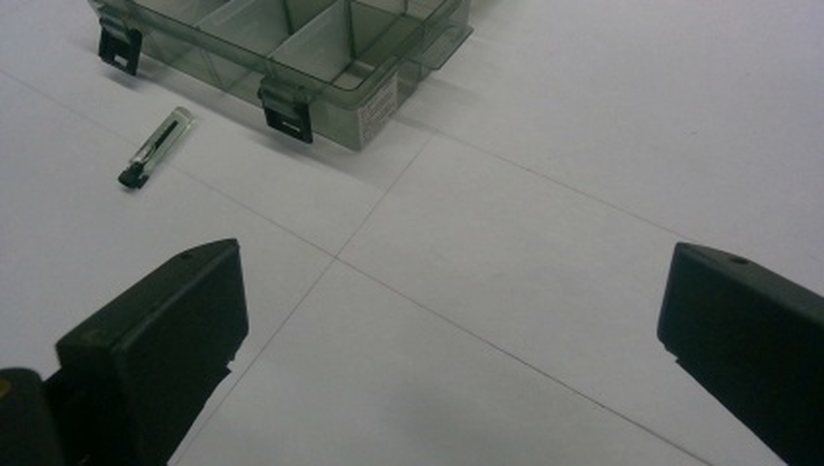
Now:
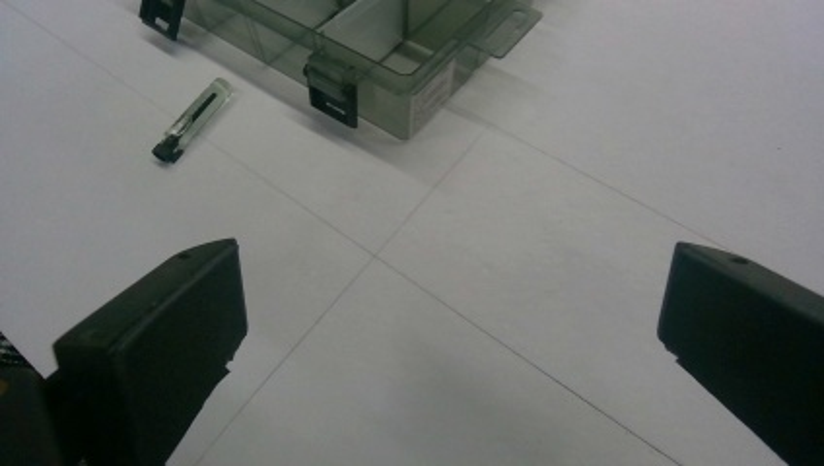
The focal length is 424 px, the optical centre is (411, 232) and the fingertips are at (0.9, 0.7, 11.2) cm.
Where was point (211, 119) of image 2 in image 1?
[174, 145]
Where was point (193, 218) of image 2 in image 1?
[161, 237]
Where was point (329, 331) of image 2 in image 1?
[297, 330]
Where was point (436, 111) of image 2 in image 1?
[385, 122]
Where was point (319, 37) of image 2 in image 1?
[270, 63]
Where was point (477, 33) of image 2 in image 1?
[415, 49]
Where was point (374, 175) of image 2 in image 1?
[330, 185]
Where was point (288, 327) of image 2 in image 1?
[257, 330]
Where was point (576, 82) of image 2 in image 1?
[511, 87]
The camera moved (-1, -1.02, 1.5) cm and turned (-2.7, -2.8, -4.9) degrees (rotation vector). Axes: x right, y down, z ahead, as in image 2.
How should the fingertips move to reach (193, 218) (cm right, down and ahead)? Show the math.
In image 1: (161, 237)
Lens distortion: small
Without the rotation = (161, 237) rotated by (2.7, 2.8, 4.9) degrees = (189, 197)
Disparity in y = 197 - 218 = -21 px
Pixels from centre = 197 - 232 = -35 px
Depth = (focal length × move down - pixels from centre × move ahead) / disparity = (424 × (-1.02) - (-35) × 1.5) / (-21) = (-432.48 - (-52.5)) / (-21) = -379.98 / (-21) = 18.1 cm
Right of the camera = (x - centre x) × depth / focal length = (193 - 411) × 18.1 / 424 = -9.3 cm
Down from the camera = (y - centre y) × depth / focal length = (218 - 232) × 18.1 / 424 = -0.6 cm
Offset = (right, down, depth) - fingertips = (-9.3, -0.6, 18.1) - (0.9, 0.7, 11.2) = (-10.2, -1.3, 6.9) cm
Between the fingers? no
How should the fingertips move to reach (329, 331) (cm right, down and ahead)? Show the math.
In image 1: (297, 330)
Lens distortion: small
Without the rotation = (297, 330) rotated by (2.7, 2.8, 4.9) degrees = (313, 299)
Disparity in y = 299 - 331 = -32 px
Pixels from centre = 299 - 232 = 67 px
Depth = (focal length × move down - pixels from centre × move ahead) / disparity = (424 × (-1.02) - 67 × 1.5) / (-32) = (-432.48 - 100.5) / (-32) = -532.98 / (-32) = 16.7 cm
Right of the camera = (x - centre x) × depth / focal length = (329 - 411) × 16.7 / 424 = -3.2 cm
Down from the camera = (y - centre y) × depth / focal length = (331 - 232) × 16.7 / 424 = 3.9 cm
Offset = (right, down, depth) - fingertips = (-3.2, 3.9, 16.7) - (0.9, 0.7, 11.2) = (-4.1, 3.2, 5.5) cm
Between the fingers? no
